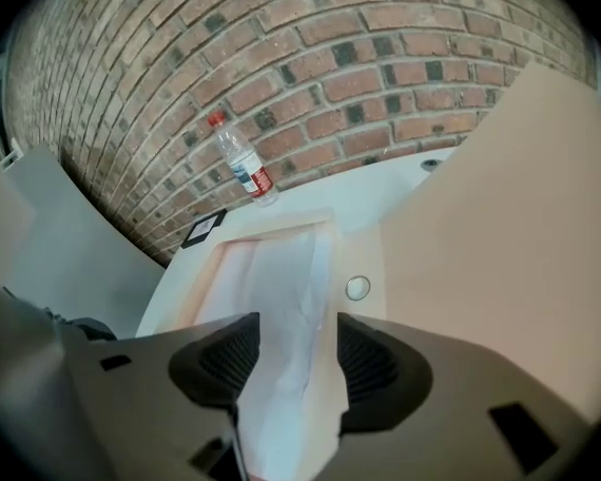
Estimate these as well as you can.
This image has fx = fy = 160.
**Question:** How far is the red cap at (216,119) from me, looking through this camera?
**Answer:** 0.237 metres

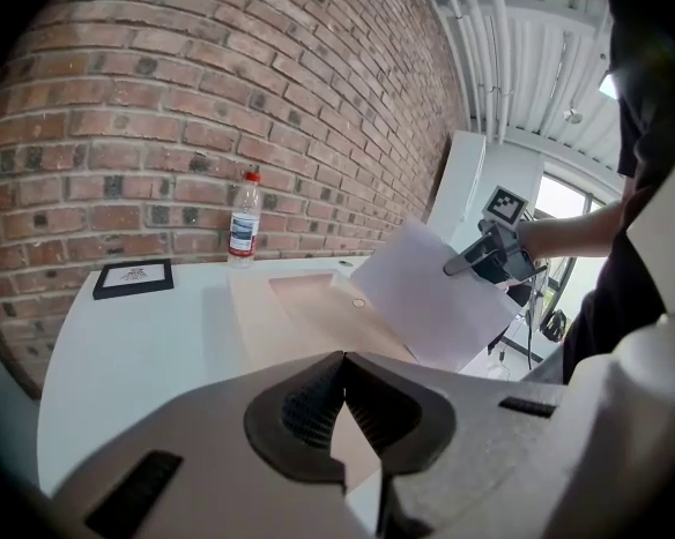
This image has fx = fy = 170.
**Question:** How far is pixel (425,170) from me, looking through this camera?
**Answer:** 1.083 metres

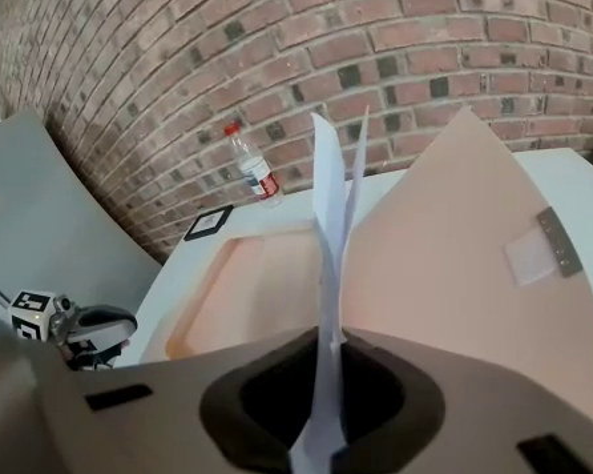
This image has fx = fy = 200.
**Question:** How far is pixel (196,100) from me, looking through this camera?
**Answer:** 0.408 metres

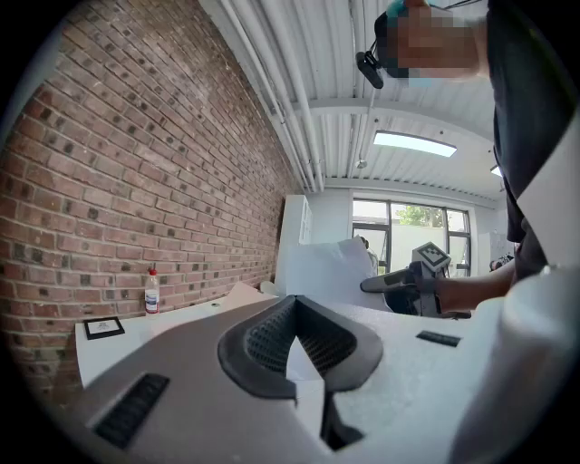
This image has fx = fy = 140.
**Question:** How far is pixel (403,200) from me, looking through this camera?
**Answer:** 2.954 metres

